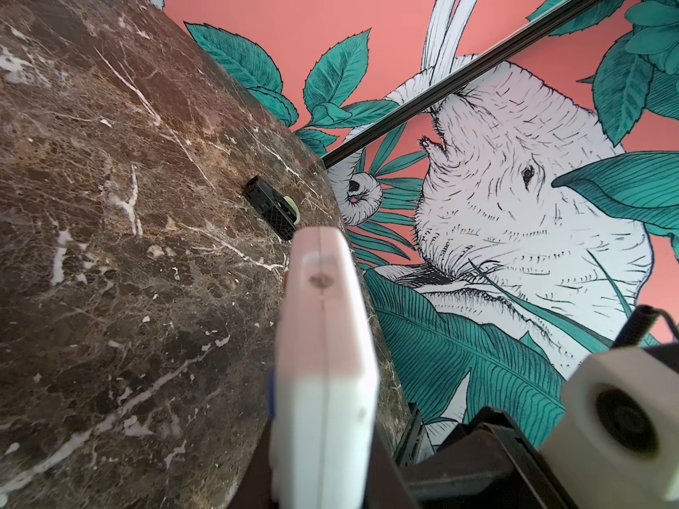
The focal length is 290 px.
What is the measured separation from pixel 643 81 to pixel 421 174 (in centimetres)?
49.2

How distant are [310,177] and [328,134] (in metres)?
0.208

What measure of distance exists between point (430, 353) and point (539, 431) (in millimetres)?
263

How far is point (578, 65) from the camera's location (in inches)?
28.95

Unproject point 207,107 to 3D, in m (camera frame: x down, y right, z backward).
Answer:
(-0.207, -0.200, -0.410)

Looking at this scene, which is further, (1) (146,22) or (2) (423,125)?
(2) (423,125)

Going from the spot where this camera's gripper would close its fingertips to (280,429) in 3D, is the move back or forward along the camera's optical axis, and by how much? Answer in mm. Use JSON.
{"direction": "back", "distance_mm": 50}

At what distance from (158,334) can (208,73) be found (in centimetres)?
41.8

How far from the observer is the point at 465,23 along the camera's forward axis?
0.693 metres

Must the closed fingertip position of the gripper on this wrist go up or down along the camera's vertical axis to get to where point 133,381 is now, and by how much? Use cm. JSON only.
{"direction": "down", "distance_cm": 3.7}

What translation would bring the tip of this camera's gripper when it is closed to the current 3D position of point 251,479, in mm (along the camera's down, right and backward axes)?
(-2, -11, 32)

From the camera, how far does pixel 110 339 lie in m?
0.191

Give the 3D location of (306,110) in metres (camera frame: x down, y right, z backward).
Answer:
(-0.357, -0.090, -0.741)

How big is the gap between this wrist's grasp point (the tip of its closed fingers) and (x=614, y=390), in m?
0.105

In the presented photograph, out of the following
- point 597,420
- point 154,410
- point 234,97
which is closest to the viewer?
point 597,420

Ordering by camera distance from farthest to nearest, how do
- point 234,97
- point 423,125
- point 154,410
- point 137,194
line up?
point 423,125 → point 234,97 → point 137,194 → point 154,410

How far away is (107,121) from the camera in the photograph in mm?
247

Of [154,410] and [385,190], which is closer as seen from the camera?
[154,410]

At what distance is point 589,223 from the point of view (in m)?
0.693

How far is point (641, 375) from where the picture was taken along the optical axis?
0.104m

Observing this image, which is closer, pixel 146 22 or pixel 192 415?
pixel 192 415

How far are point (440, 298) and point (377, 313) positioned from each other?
0.177 metres

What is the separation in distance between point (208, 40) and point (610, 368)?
2.139 ft

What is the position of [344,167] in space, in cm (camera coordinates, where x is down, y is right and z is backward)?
(-27.5, 1.2, -95.4)

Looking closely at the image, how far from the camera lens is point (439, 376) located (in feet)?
2.562

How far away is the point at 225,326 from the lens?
0.290 metres

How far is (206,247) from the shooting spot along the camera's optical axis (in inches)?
12.06
